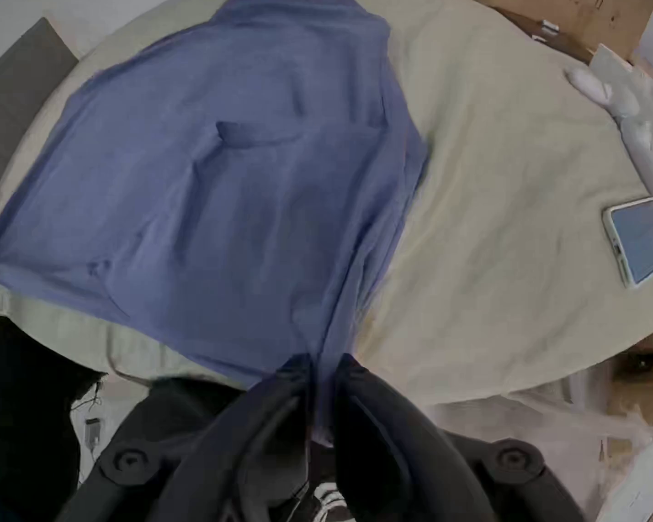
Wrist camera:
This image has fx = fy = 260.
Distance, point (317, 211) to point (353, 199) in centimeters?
2.4 centimetres

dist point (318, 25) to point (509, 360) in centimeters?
32.3 centimetres

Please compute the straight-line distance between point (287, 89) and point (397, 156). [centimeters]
10.6 centimetres

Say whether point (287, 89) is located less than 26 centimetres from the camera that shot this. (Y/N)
Y

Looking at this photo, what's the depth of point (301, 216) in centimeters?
16.3 centimetres

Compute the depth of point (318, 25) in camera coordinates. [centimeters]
18.2 centimetres

